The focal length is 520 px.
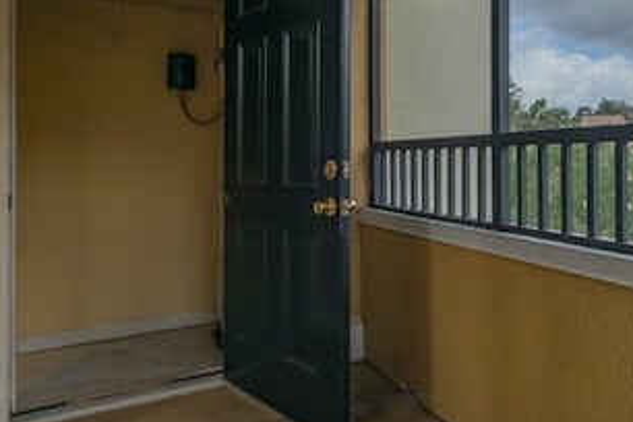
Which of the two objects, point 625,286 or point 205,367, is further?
point 205,367

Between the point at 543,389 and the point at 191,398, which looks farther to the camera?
the point at 191,398

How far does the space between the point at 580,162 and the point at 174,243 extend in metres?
2.75

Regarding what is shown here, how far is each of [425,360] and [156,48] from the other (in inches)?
99.6

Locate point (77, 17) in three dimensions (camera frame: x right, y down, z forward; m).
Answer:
(-1.39, -1.18, 3.24)

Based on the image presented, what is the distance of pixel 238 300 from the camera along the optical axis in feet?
8.45

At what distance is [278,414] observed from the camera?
2321mm

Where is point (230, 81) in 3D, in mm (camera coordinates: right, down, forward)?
(-391, -634, 2530)

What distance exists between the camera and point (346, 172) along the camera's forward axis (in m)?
1.91

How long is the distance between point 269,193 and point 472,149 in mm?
889

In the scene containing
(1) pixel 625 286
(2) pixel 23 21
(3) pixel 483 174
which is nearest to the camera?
(1) pixel 625 286

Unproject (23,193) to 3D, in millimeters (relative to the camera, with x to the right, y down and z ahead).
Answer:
(-1638, -129, 3276)

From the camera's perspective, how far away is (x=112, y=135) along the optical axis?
3407 millimetres

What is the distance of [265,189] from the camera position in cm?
233

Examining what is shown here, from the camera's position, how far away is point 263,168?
2.34 metres

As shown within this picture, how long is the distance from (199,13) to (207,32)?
13 cm

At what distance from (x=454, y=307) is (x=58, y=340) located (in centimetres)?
242

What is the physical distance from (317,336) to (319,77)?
39.3 inches

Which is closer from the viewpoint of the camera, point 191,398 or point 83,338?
point 191,398

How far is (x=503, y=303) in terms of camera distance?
1.75m

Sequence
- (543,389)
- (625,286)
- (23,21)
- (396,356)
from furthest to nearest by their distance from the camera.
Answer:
(23,21)
(396,356)
(543,389)
(625,286)

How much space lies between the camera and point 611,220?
1.39 m

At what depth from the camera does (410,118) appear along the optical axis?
2696mm
